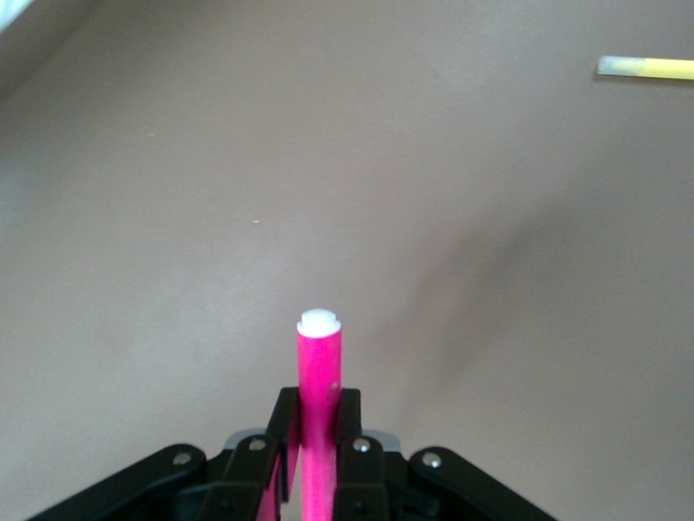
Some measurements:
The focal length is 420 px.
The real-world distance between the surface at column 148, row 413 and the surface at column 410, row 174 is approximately 346 millimeters.
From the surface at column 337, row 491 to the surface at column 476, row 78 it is 388 millimeters.
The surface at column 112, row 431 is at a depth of 414 millimeters.
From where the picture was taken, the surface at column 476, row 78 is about 387 millimeters away.
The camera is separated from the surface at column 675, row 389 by 389 millimeters.
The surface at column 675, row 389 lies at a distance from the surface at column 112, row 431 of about 544 millimeters.
